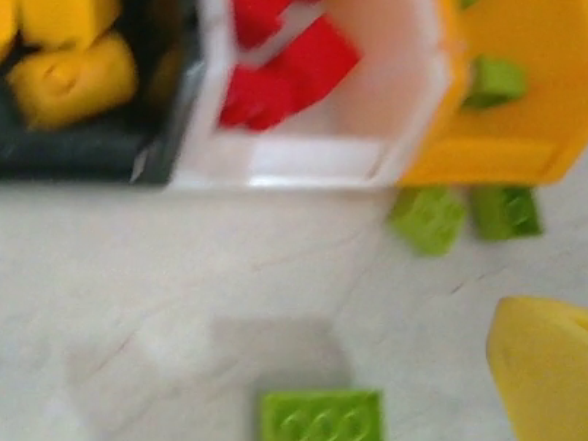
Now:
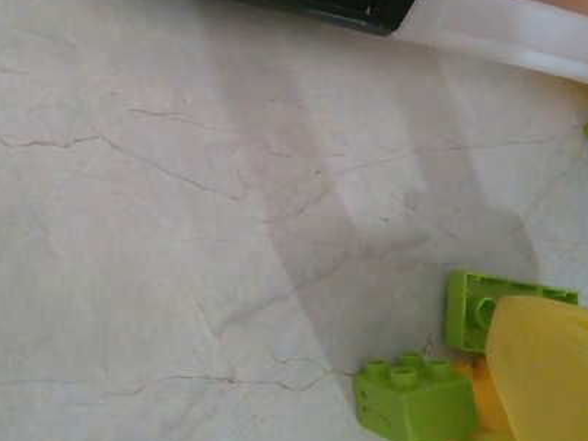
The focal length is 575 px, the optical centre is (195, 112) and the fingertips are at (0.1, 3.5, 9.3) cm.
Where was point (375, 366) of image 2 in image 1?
out of view
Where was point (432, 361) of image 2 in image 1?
out of view
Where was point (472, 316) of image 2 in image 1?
[277, 435]
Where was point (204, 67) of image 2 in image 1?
out of view
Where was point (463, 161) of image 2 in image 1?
[266, 279]
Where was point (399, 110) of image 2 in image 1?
[198, 242]
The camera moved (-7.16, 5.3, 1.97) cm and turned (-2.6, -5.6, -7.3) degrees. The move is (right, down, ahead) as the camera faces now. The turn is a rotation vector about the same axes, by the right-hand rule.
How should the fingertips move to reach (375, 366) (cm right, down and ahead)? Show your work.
In image 1: out of view, so can't triangulate
Depth ≈ 22.2 cm
Right of the camera = (x - centre x) · depth / focal length = (375 - 195) · 22.2 / 575 = 6.9 cm
Down from the camera = (y - centre y) · depth / focal length = (366 - 112) · 22.2 / 575 = 9.8 cm
Offset = (right, down, depth) - fingertips = (6.9, 9.8, 22.2) - (0.1, 3.5, 9.3) = (6.8, 6.3, 12.9) cm
Between the fingers? no
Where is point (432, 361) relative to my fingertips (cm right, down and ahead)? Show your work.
In image 1: out of view, so can't triangulate
Depth ≈ 22.0 cm
Right of the camera ≈ 9.2 cm
Down from the camera ≈ 9.6 cm
Offset = (right, down, depth) - fingertips = (9.2, 9.6, 22.0) - (0.1, 3.5, 9.3) = (9.1, 6.1, 12.7) cm
Between the fingers? no
